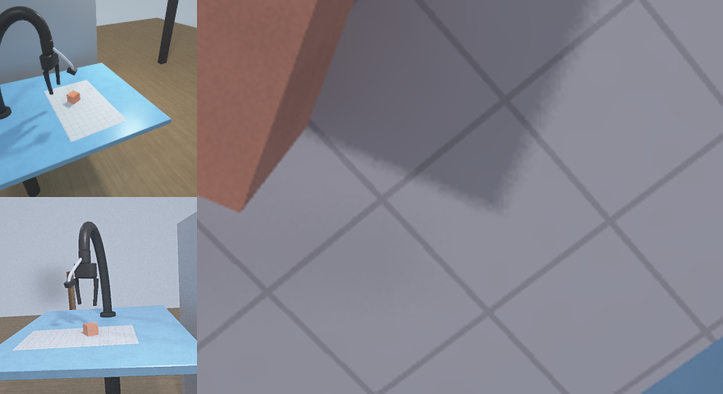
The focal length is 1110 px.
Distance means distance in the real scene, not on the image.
* **the spot at column 650, row 100 to the spot at column 236, row 159 straight line:** 8 cm.
* **depth at the spot at column 511, row 251:** 23 cm.
* **Euclidean the spot at column 511, row 251–the spot at column 292, row 225:** 4 cm.
